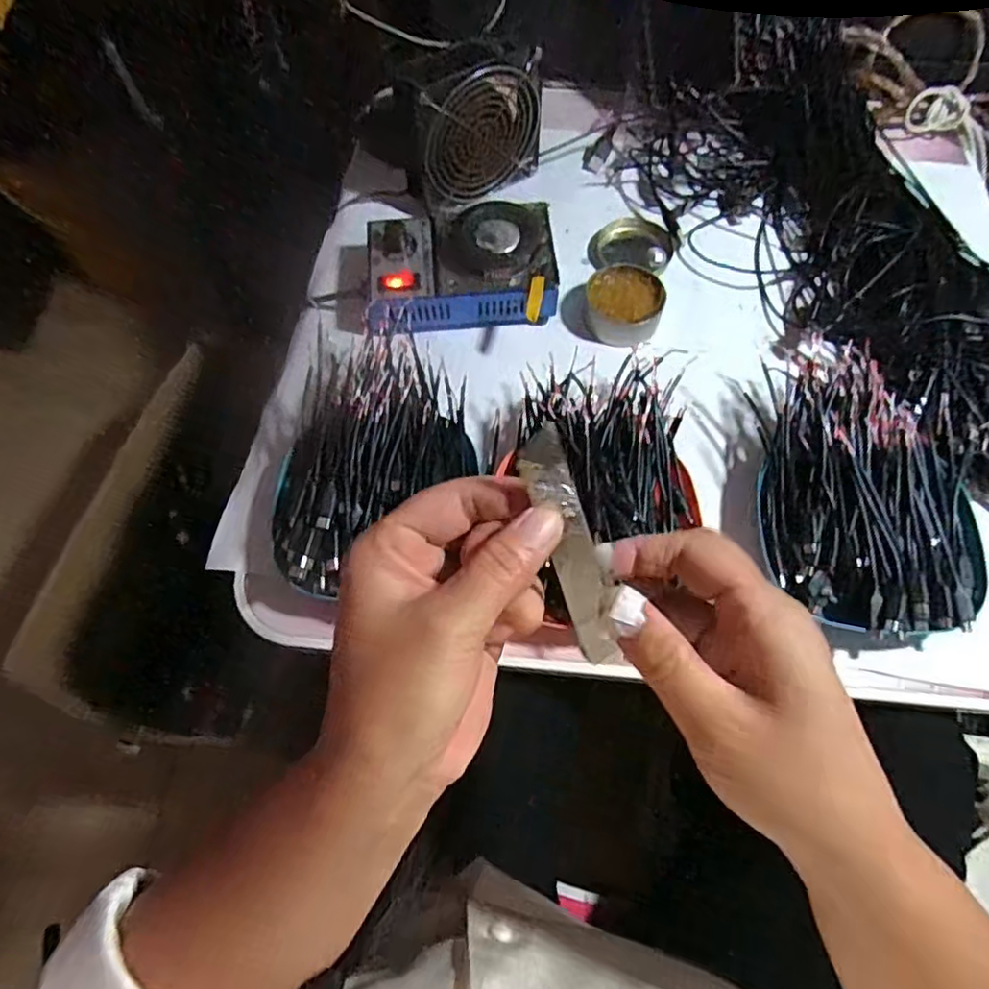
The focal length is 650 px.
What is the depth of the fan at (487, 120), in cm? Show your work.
Edges: (477, 63), (477, 202)
Physical size: about 11.9 cm
Apparent size = 202 - 63 = 139 px
Distance from the camera = focal length * physical size / apparent size = 650 * 11.9 / 139 = 55.6 cm
